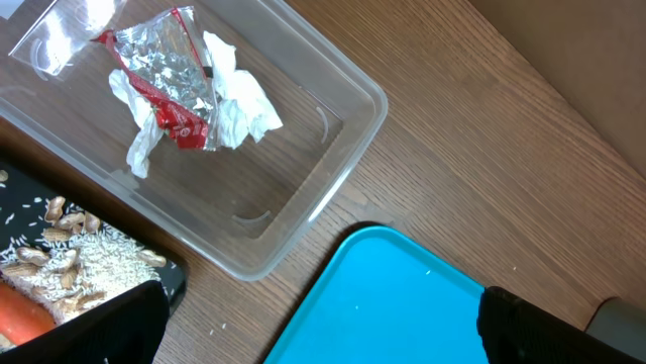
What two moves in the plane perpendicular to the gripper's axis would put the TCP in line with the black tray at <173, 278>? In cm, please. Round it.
Left 15cm, down 15cm.

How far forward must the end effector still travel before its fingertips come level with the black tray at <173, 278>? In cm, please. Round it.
Roughly 18cm.

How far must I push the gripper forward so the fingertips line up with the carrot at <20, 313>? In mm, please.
Roughly 134mm.

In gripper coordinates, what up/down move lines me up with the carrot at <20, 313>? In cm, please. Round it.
Down 16cm.

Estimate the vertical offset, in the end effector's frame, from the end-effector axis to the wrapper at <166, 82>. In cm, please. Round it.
Up 3cm.

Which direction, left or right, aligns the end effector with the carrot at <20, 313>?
Left.

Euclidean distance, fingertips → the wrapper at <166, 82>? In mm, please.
Roughly 253mm.

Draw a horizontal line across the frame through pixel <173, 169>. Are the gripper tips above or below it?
Below.

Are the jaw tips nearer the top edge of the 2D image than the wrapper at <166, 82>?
No.

